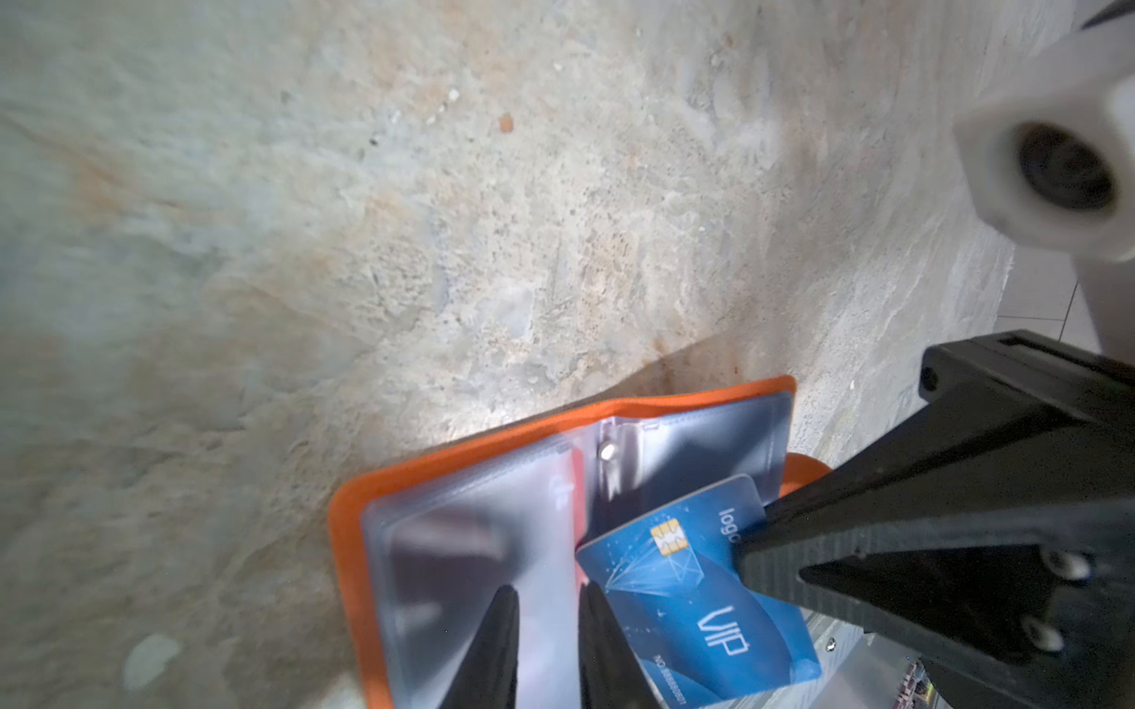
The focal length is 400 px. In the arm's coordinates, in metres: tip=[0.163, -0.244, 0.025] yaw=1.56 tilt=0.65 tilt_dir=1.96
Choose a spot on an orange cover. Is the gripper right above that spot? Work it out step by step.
Orange cover: at (388, 481)
Spot straight below the gripper: (509, 568)
Offset right in the picture ≈ -0.027 m
Offset up in the picture ≈ 0.031 m
Picture right, in the arm's axes = (cos(yaw), sin(yaw)) = (cos(1.56), sin(1.56)) = (0.011, 1.000)
Picture up, in the arm's axes = (-sin(yaw), cos(yaw)) = (-1.000, 0.011)
Move = offset right × picture right + offset up × picture up = -0.027 × (0.011, 1.000) + 0.031 × (-1.000, 0.011) = (-0.031, -0.027) m
New position = tip + move = (0.163, -0.244) + (-0.031, -0.027) = (0.132, -0.271) m
Length of the move = √((-0.031)² + (-0.027)²) = 0.041 m
Lined up (within 0.02 m)? 0.041 ≥ 0.02, so no
